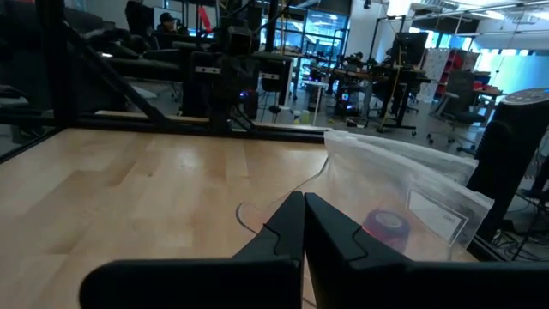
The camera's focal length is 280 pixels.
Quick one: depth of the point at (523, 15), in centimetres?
444.9cm

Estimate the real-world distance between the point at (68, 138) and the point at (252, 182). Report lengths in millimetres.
415mm

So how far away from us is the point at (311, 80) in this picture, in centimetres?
496.5cm

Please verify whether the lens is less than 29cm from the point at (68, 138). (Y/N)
N

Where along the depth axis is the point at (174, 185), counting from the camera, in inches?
18.3in

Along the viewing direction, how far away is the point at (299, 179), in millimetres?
553mm

